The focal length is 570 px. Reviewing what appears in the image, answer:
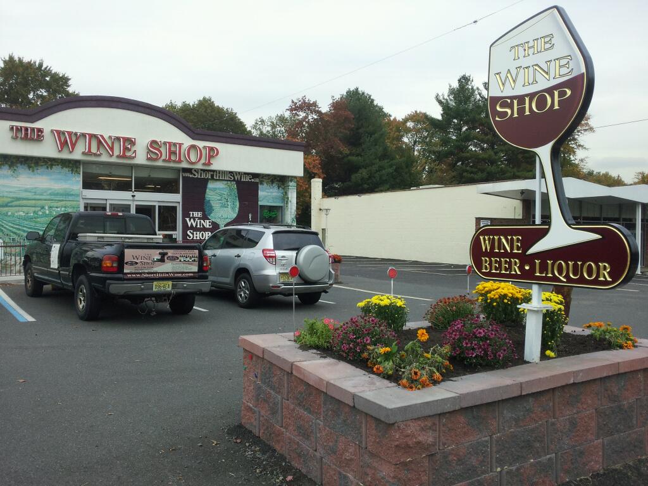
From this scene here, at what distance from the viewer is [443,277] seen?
21625mm

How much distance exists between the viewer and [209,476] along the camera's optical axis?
12.8 feet

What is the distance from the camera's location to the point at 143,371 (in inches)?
258

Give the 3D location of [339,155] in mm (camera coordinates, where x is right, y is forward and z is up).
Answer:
(1363, 49812, 7703)

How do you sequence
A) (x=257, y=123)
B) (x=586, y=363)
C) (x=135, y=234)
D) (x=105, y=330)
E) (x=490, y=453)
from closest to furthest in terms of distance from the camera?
1. (x=490, y=453)
2. (x=586, y=363)
3. (x=105, y=330)
4. (x=135, y=234)
5. (x=257, y=123)

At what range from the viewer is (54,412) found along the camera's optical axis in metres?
5.07

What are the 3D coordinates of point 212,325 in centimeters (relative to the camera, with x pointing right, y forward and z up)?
(-192, 973, -142)

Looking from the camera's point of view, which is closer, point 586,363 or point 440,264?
point 586,363

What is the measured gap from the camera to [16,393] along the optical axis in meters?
5.61

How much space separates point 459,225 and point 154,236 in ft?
64.7

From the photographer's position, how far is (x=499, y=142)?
45.2 meters

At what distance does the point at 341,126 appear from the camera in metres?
49.8

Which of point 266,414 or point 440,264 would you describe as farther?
point 440,264

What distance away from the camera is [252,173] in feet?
79.2

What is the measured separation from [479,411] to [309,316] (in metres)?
7.73

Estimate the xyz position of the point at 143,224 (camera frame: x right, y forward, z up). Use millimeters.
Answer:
(-3878, 12164, 401)

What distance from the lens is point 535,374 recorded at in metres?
3.88

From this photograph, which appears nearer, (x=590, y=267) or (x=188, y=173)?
(x=590, y=267)

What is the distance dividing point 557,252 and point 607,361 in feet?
2.93

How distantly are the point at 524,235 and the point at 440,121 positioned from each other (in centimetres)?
4410

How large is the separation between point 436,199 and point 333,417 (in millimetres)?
26960

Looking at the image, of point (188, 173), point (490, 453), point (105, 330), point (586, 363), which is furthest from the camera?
point (188, 173)

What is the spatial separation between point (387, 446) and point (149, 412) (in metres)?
2.79
